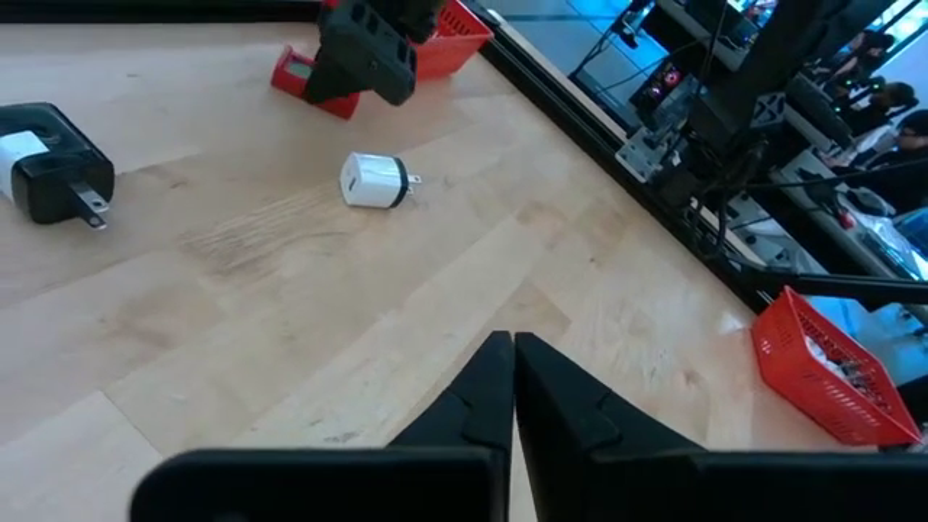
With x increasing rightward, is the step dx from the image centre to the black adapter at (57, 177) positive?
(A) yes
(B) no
B

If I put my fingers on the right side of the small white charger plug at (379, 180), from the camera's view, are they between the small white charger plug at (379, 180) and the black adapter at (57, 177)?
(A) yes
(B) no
B

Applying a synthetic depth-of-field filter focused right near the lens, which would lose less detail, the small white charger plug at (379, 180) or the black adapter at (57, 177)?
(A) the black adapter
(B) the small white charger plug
A

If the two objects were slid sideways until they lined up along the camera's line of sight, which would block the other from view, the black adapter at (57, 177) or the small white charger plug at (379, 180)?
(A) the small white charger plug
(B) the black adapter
B

